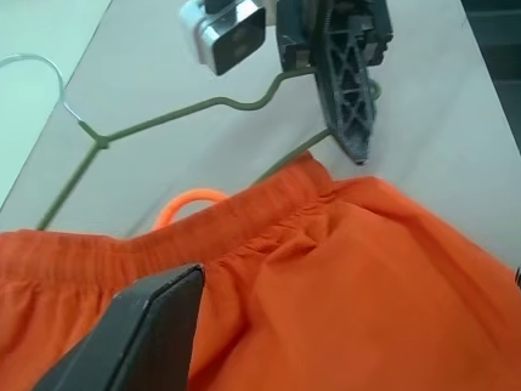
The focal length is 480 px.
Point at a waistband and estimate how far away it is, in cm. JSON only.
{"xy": [26, 255], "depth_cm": 26.4}
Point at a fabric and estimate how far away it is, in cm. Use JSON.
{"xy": [368, 383], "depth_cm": 22.1}
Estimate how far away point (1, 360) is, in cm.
24.2
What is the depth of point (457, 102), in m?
0.346
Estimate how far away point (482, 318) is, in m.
0.230
